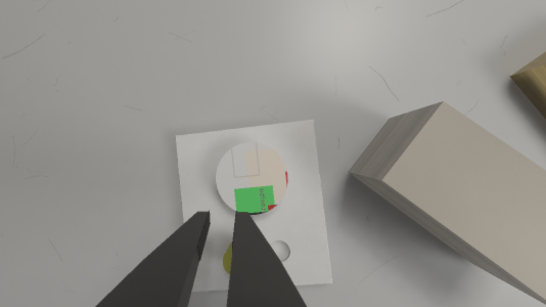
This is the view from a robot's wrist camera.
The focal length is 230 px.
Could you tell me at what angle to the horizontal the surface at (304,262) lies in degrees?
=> around 0 deg
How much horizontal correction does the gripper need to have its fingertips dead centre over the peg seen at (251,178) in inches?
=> around 0.9 inches
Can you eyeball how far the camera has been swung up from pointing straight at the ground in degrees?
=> around 1 deg
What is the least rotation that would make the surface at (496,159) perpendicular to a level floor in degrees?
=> around 90 deg
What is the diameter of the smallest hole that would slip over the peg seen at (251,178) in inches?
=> around 1.9 inches
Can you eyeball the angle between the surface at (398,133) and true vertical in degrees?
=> around 0 deg
